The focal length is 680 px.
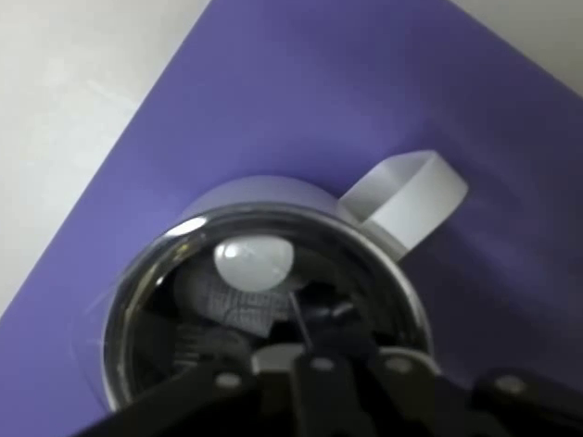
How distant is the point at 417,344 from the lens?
0.562ft

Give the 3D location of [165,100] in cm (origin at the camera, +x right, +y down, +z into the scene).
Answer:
(-4.9, -4.5, 26.0)

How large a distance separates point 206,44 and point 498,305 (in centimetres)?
15.0

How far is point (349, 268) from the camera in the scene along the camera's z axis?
17.7 centimetres

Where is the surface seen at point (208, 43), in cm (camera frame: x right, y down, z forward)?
(-3.2, -6.6, 25.7)

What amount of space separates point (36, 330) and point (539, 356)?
203mm

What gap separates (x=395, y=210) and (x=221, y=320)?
0.054 metres

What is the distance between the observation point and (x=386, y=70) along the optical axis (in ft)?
0.849

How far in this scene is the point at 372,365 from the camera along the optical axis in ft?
0.428

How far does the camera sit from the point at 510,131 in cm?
26.3

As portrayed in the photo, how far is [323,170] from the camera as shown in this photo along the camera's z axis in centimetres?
26.4

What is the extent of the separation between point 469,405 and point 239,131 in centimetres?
16.8

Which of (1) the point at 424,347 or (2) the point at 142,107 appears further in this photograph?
(2) the point at 142,107

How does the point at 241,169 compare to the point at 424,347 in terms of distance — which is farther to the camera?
the point at 241,169

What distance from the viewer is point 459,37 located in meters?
0.258

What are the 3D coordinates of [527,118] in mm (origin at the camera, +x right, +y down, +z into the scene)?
(84, -36, 263)

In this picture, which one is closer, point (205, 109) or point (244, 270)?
point (244, 270)

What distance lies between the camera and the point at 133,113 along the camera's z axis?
0.856 feet

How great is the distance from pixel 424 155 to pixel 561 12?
0.100 m

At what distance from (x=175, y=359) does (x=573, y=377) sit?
6.74 inches

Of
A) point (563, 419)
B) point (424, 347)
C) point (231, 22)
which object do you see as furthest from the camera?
point (231, 22)

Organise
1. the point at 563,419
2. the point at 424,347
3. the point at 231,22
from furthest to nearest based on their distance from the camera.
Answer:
1. the point at 231,22
2. the point at 424,347
3. the point at 563,419

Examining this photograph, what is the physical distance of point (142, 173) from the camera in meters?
0.264
